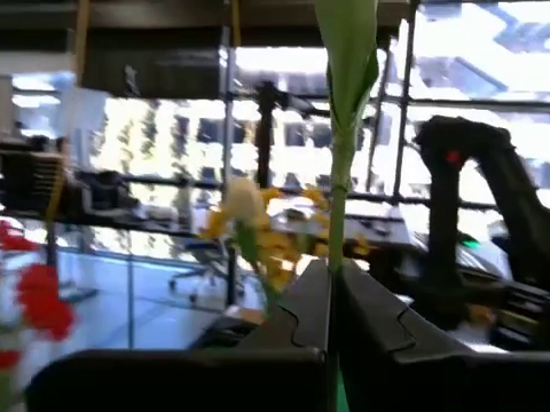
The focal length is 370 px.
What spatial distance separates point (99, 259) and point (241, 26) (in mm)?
2574

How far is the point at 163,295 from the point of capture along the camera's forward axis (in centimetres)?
299.1

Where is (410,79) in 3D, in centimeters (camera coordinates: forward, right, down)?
(299.3, 112.3, -104.5)

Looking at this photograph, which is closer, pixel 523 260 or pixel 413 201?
pixel 523 260

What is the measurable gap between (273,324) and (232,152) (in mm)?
3324

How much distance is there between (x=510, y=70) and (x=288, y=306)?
3.472 metres

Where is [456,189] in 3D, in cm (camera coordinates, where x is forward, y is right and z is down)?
(52.2, 26.4, -2.4)

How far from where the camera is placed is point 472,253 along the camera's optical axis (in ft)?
3.390

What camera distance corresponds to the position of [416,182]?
3019 millimetres

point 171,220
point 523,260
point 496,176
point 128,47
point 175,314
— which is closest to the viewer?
point 523,260

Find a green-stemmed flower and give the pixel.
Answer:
(344, 115)

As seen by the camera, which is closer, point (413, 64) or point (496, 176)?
point (496, 176)

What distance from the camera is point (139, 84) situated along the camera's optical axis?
341.9cm

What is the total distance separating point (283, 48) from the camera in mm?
3140

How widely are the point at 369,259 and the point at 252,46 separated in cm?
277.2

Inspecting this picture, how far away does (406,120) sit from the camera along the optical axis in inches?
118.29

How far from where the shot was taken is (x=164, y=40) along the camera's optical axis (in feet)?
10.884

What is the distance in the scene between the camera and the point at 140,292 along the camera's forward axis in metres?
3.036
